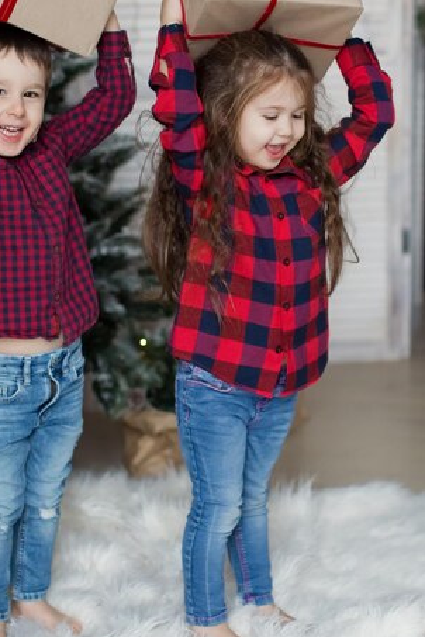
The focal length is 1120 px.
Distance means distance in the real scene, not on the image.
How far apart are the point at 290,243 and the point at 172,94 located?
12.2 inches

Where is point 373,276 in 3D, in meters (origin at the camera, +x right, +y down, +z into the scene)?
(0.57, -0.15, 3.98)

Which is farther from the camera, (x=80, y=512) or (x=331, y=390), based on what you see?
(x=331, y=390)

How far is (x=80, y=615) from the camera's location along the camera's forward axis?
6.67 ft

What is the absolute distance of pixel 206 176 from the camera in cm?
180

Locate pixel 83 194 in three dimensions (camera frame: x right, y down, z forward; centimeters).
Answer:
(-31, -30, 271)

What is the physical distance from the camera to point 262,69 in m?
1.75

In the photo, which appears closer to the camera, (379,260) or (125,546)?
(125,546)

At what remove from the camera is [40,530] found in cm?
200

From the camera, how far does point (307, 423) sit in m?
3.31

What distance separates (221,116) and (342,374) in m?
2.19

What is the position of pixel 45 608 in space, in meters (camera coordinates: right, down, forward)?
(-0.30, 0.52, 2.02)

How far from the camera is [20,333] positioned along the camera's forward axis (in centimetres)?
184

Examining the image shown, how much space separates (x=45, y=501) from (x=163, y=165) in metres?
0.63

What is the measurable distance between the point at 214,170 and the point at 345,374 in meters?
2.16

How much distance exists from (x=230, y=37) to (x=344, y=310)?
230cm

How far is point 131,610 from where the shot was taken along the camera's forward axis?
2055 mm

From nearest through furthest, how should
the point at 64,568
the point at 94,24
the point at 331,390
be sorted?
1. the point at 94,24
2. the point at 64,568
3. the point at 331,390

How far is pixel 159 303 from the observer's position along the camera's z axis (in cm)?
275

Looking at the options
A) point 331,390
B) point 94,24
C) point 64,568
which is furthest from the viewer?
point 331,390

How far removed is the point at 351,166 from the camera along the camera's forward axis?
76.2 inches

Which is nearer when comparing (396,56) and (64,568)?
(64,568)

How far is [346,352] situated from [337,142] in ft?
7.15
